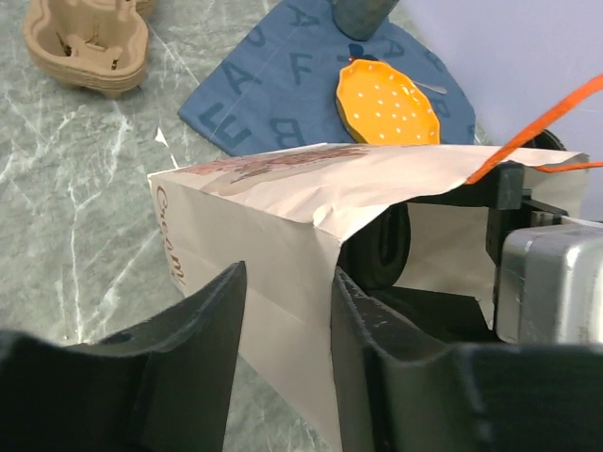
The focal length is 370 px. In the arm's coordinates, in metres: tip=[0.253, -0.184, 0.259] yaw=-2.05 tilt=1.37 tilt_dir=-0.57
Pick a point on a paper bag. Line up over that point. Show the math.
Paper bag: pixel (294, 226)
Where the gripper would land: (186, 352)
Gap right in the image ~ -0.001 m
Gap up in the image ~ 0.015 m
Image right, in the arm's axes = (cos(yaw), sin(yaw)) = (cos(-2.05), sin(-2.05)) = (-0.461, -0.887)
Image up, in the arm's axes = (-sin(yaw), cos(yaw)) = (0.887, -0.461)
Move = gap right * image right + gap up * image up = -0.001 * (-0.461, -0.887) + 0.015 * (0.887, -0.461) = (0.014, -0.006) m
New position = tip + move = (0.253, -0.184) + (0.014, -0.006) = (0.267, -0.190) m
Length of the move = sqrt(0.014**2 + (-0.006)**2) = 0.015 m
Lined up before moving (within 0.02 m)? 0.015 < 0.02, so yes
